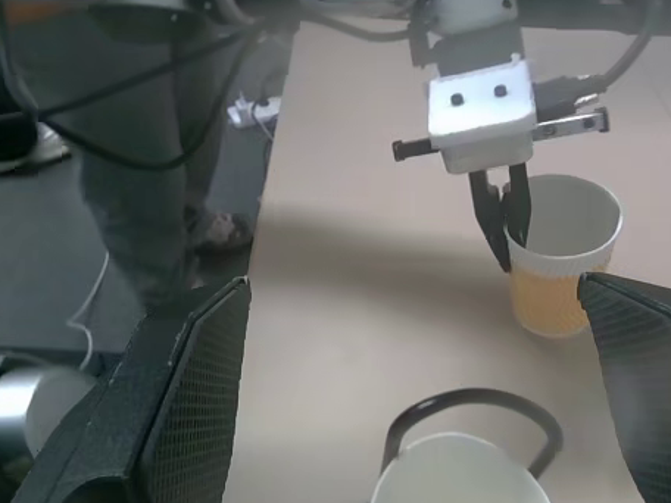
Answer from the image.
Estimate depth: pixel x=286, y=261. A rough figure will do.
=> 0.43 metres
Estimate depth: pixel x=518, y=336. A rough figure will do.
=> 0.38 metres
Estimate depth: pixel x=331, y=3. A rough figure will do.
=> 0.30 metres
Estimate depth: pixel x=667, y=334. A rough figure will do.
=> 0.07 metres
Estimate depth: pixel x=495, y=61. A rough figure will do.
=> 0.28 metres
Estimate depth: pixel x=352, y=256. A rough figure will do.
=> 0.43 metres
